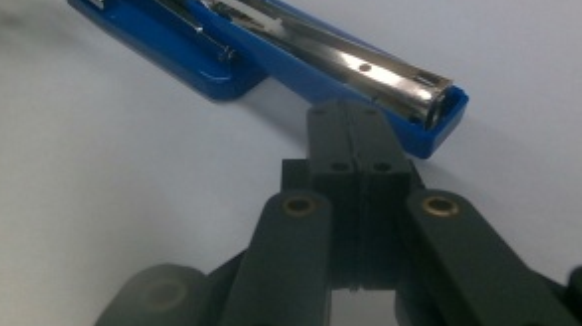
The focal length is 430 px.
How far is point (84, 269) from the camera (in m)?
0.13
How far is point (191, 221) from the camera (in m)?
0.14
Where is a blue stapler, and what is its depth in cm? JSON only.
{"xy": [223, 34], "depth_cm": 17.3}
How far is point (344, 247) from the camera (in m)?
0.08
